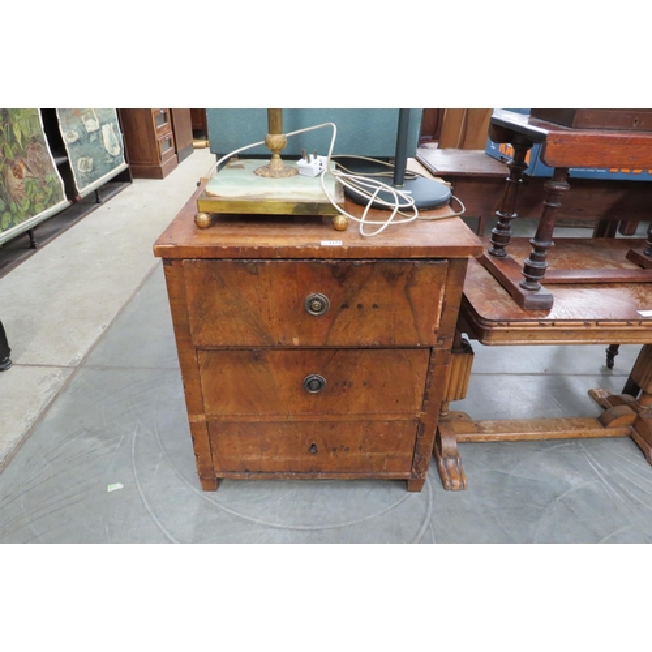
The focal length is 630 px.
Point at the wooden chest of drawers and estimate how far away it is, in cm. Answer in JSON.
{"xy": [313, 343], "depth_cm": 123.3}
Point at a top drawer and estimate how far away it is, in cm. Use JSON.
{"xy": [314, 303], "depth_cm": 117.3}
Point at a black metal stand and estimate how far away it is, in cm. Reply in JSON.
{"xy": [407, 185], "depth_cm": 137.6}
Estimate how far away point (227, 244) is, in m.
1.130
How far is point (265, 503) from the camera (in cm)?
147.6
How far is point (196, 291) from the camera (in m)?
1.172
